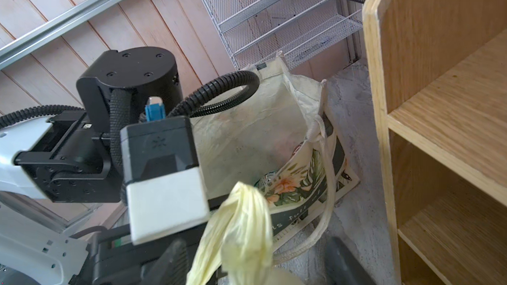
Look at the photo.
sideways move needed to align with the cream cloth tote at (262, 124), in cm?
right 2.1
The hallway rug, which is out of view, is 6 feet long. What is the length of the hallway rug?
6 feet
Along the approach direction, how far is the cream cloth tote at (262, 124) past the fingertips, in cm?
37.1
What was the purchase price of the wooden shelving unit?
The photo cannot show its price.
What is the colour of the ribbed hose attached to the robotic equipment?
The ribbed hose is black.
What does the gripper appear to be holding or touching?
A pale yellow, crumpled item
